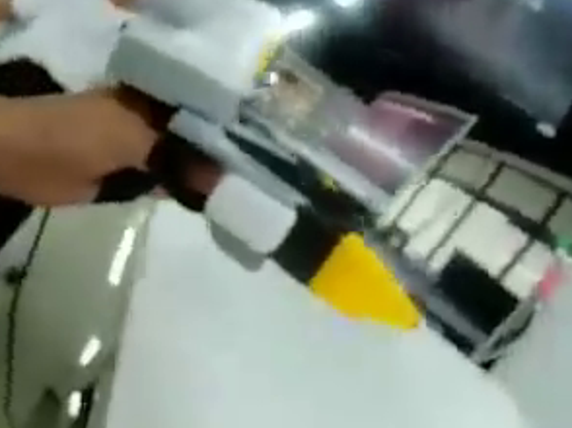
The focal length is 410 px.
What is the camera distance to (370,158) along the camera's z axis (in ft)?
2.790

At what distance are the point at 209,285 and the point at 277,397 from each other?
10.2 cm

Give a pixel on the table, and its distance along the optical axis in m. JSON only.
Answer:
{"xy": [228, 364], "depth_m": 0.217}

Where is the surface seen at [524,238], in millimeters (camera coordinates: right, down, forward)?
(2423, 171, 3691)

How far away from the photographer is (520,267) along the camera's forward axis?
11.685 feet

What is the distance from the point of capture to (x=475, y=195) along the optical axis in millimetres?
4463

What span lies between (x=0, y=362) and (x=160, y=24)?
127.1 centimetres

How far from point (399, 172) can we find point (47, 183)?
2.179 ft

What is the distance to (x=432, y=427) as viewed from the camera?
0.363m

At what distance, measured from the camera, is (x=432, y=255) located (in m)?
4.508

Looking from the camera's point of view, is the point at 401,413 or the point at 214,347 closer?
the point at 214,347

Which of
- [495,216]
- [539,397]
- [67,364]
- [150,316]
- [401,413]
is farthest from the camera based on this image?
[495,216]

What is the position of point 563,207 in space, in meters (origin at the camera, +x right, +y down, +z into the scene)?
(2.780, -0.160, 3.464)

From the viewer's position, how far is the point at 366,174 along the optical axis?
32.32 inches

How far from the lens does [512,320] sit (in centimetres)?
252.7

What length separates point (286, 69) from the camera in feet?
17.090

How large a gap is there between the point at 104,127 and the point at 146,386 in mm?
115

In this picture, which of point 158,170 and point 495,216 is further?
point 495,216
